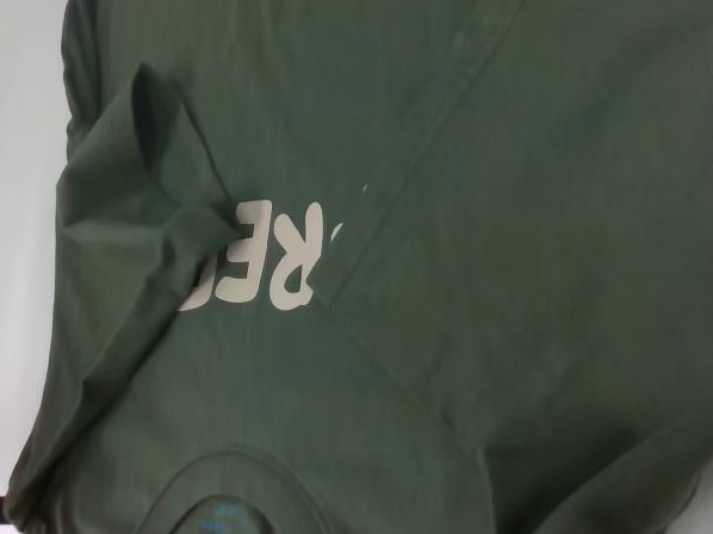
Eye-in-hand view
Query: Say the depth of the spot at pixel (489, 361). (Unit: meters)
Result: 0.258 meters.
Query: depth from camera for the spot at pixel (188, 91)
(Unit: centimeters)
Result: 44.6 centimeters.
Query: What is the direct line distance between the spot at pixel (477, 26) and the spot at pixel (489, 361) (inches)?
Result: 5.4 inches.
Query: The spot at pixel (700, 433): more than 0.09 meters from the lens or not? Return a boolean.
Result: True
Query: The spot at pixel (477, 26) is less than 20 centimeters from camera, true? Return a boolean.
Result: False
